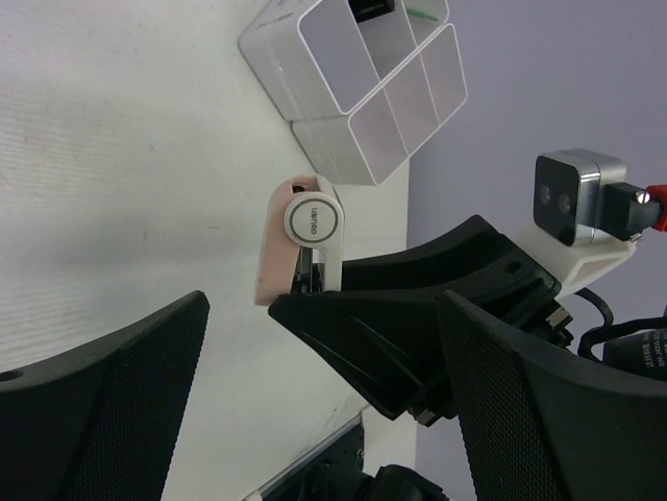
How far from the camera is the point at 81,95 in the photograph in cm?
25.8

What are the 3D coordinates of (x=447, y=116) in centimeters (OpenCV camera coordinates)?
(12.5, -16.0, 47.2)

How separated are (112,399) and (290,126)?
0.38 m

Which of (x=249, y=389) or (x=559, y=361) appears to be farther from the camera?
(x=249, y=389)

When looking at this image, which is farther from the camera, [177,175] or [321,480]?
[321,480]

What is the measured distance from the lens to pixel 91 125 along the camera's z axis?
0.26 meters

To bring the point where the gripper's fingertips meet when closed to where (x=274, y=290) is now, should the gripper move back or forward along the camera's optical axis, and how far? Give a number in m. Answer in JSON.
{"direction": "forward", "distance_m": 0.042}

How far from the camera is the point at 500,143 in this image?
0.64m

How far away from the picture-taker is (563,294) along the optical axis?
0.623 feet

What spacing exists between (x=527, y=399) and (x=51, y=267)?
0.907 feet

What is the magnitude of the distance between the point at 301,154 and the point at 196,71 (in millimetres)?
144

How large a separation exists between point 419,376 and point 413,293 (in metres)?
0.04

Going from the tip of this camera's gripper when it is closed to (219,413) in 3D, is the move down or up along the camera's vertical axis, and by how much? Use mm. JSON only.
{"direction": "down", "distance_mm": 123}

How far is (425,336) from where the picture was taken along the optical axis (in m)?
0.19

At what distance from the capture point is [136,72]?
28.6 cm

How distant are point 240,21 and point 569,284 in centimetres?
34.0

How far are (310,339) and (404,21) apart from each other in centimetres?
32.8

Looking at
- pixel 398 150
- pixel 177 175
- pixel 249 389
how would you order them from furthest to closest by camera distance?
pixel 398 150 → pixel 249 389 → pixel 177 175

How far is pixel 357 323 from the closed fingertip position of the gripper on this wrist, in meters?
0.05

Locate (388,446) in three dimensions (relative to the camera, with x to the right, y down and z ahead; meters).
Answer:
(0.079, 0.316, 0.664)

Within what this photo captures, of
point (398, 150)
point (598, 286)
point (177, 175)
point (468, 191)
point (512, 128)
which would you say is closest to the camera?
point (177, 175)

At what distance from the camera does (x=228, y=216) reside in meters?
0.36

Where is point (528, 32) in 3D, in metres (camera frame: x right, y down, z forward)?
(0.286, -0.334, 0.609)

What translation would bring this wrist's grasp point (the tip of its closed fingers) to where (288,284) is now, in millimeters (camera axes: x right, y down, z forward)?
(-16, -10, 41)

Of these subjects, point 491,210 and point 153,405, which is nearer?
point 153,405

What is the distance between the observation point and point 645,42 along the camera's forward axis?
0.54 meters

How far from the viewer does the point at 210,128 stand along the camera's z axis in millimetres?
341
